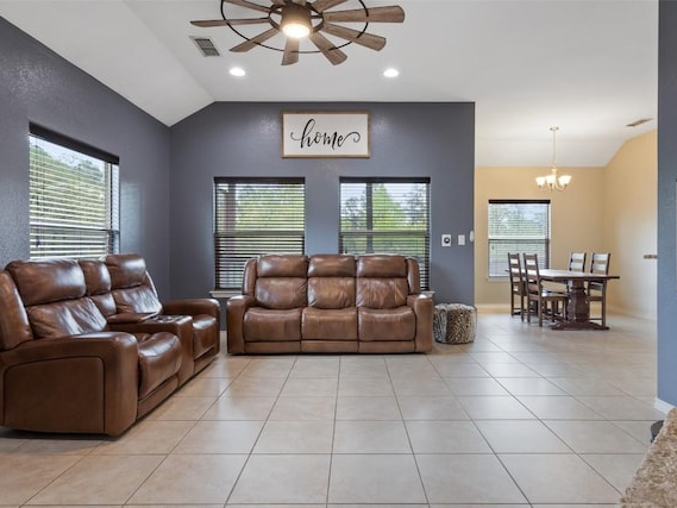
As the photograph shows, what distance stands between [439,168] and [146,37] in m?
3.60

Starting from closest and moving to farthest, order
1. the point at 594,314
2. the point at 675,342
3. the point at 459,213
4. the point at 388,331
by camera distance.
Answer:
the point at 675,342 → the point at 388,331 → the point at 459,213 → the point at 594,314

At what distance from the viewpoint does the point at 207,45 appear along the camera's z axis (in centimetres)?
394

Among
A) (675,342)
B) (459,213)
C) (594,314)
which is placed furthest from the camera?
(594,314)

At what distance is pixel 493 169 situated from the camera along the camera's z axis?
778cm

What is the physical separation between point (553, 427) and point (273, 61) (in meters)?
4.10

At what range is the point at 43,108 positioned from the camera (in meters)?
3.26

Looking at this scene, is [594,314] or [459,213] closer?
[459,213]

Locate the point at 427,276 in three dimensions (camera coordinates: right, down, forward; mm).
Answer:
(1212, 306, 5520)

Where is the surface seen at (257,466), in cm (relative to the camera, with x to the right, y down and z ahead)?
(-42, 111, 213)

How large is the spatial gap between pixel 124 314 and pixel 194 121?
9.92 ft

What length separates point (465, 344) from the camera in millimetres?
4808

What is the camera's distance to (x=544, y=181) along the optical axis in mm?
6697

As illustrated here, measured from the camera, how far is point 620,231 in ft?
23.6

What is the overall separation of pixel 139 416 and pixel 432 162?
436 centimetres

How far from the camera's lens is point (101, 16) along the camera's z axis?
326cm

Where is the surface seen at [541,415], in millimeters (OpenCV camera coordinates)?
(1371, 1090, 2728)

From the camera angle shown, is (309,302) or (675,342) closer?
(675,342)

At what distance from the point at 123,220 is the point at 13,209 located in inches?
60.7

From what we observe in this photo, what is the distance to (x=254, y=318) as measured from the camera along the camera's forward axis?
4378 millimetres

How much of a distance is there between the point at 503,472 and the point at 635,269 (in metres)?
6.38

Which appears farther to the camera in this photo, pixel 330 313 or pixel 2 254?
pixel 330 313

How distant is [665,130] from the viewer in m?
2.72
